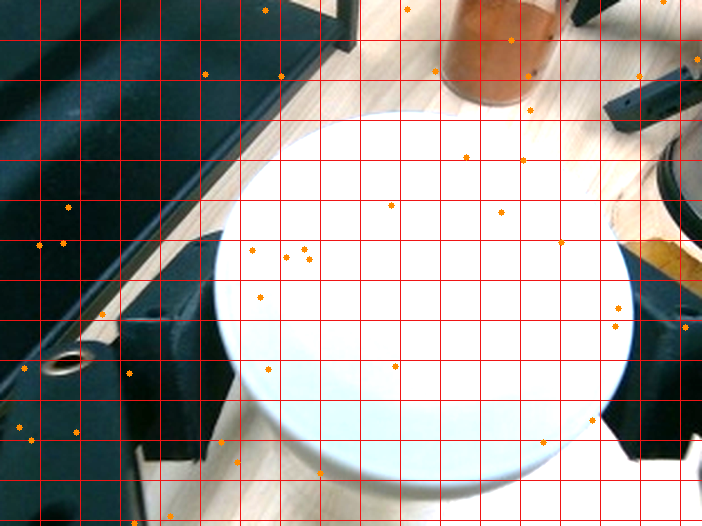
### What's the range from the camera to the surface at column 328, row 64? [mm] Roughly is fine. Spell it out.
Three hundred twenty-five millimetres.

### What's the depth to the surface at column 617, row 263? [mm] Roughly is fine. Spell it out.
Eighty-three millimetres.

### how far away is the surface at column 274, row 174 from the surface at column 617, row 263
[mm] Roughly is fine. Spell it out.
Sixty-three millimetres.

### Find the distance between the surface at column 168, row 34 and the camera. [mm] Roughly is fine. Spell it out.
Three hundred ten millimetres.

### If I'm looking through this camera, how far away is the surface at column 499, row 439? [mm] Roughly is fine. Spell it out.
Sixty-nine millimetres.

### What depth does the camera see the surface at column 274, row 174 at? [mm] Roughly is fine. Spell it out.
Ninety millimetres.

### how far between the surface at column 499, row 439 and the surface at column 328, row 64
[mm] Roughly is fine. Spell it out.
Three hundred two millimetres.

